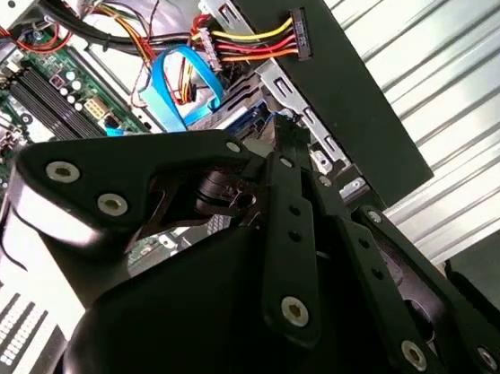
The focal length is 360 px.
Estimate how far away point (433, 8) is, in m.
0.345
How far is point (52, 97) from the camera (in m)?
0.335
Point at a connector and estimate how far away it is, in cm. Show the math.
Pixel: (298, 16)
Edges: (297, 8), (305, 59)
Size in pixels = √((305 − 297)² + (59 − 8)²) = 52 px
Actual size ≈ 2.3 cm
Depth = focal length × actual size / size in pixels = 360 × 2.3 / 52 = 15.9 cm
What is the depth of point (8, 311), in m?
0.383
